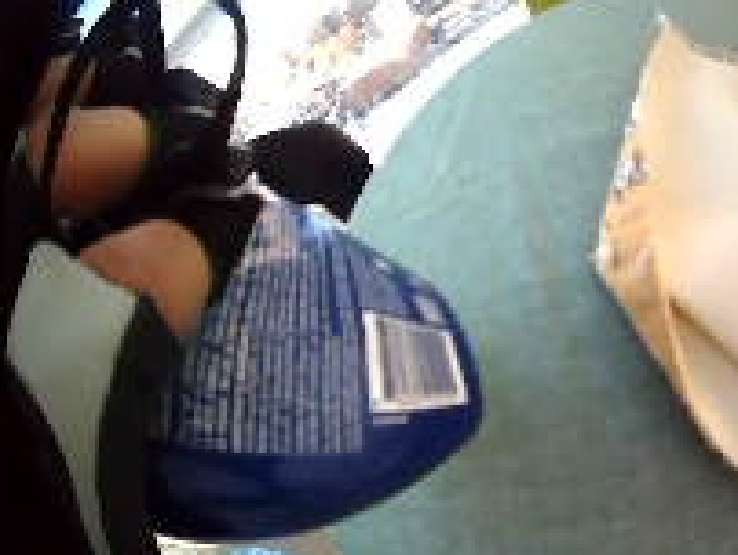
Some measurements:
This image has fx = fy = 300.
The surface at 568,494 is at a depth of 91mm.
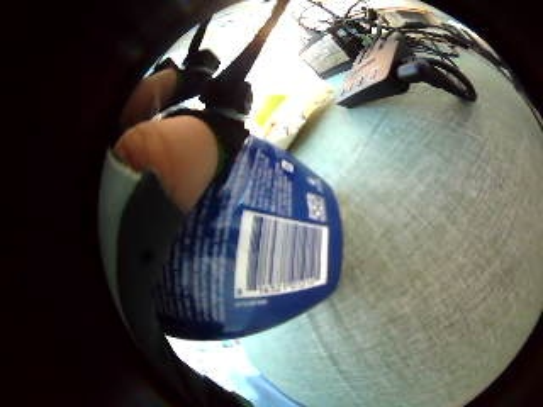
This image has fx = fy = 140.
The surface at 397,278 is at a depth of 63mm.
